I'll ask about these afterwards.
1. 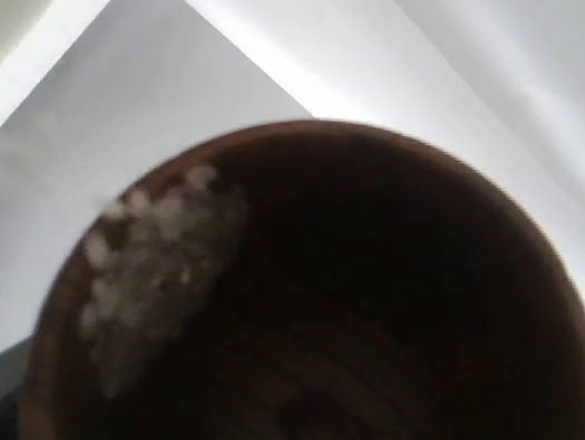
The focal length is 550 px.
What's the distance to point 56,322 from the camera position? Approximately 7.2 centimeters.
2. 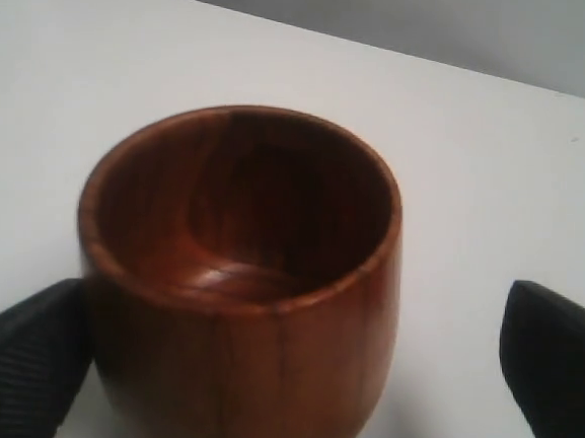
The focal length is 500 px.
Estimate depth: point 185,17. Approximately 37.2 centimeters.
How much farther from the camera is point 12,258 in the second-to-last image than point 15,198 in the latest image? 12.5 centimeters.
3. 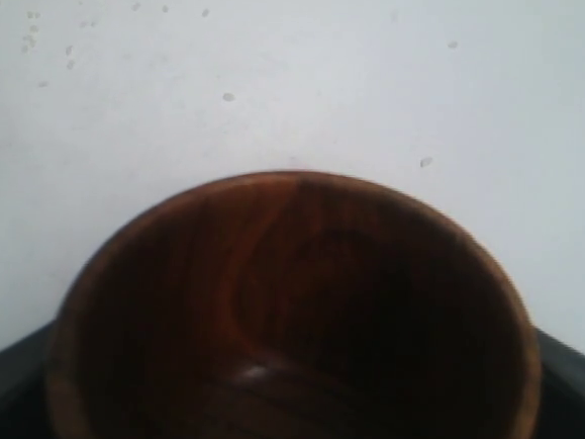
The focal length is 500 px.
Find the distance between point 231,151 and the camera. Approximately 18.0 centimeters.
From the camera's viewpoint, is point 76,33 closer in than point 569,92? No.
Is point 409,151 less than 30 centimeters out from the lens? Yes.
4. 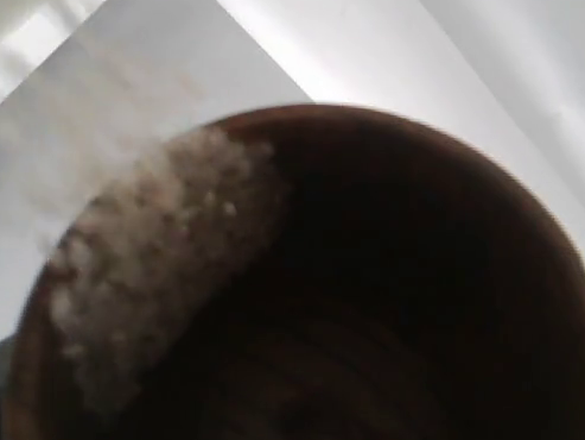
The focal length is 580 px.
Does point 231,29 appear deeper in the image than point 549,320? Yes.
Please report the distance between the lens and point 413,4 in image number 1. Approximately 29.7 centimeters.
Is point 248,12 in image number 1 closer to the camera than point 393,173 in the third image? No.
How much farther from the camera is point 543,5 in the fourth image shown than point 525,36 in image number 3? 10.7 centimeters.
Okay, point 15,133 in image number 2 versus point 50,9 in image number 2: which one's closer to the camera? Point 15,133 in image number 2.
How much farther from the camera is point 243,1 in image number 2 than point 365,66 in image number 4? 14.4 centimeters.
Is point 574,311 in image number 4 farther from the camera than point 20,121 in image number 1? No.
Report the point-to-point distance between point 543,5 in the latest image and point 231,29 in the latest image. Approximately 16.1 centimeters.
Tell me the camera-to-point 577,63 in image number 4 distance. Approximately 29.8 centimeters.
